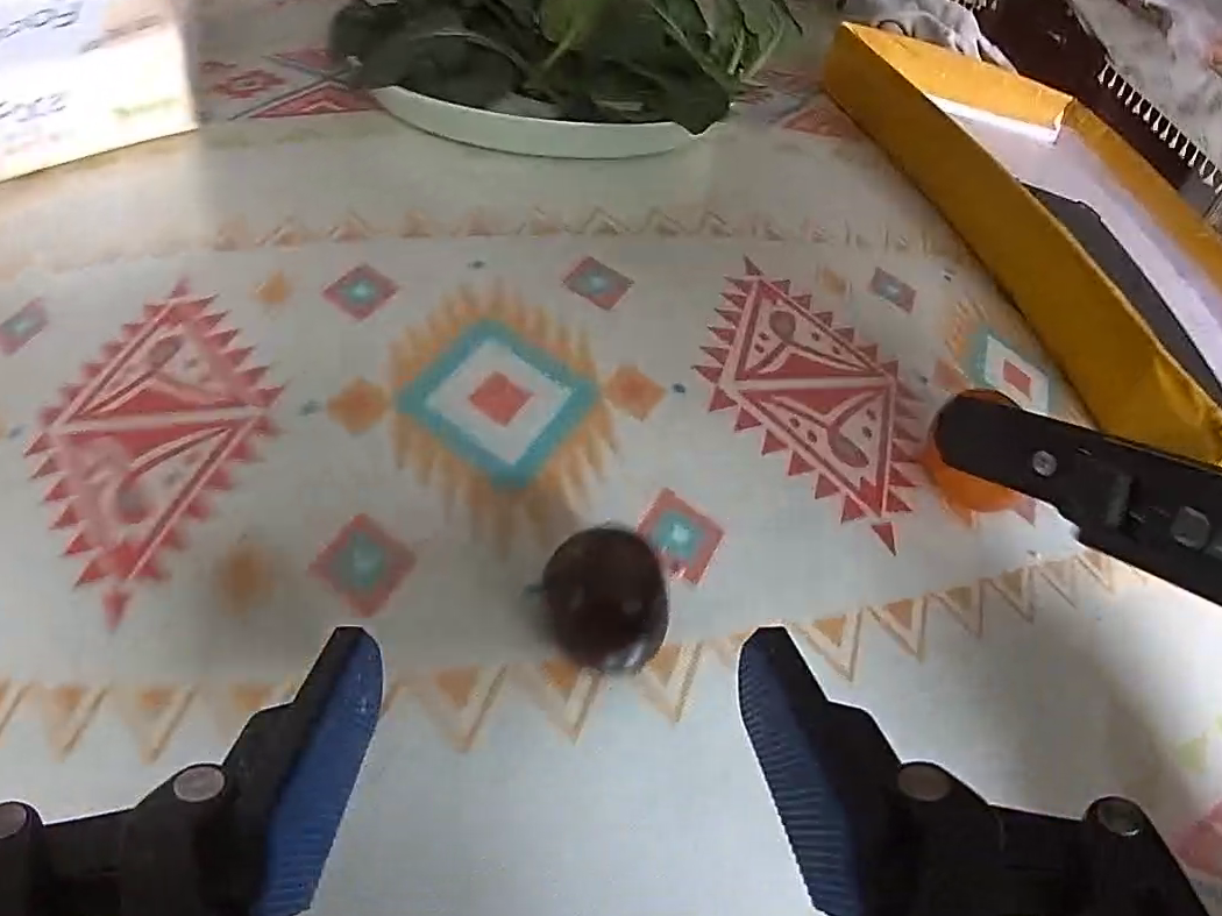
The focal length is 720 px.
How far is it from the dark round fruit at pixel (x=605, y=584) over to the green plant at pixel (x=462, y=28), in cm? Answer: Just about 21.9 cm.
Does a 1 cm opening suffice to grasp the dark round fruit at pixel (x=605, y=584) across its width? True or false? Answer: False
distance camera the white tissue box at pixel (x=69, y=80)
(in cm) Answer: Roughly 20.2 cm from the viewpoint.
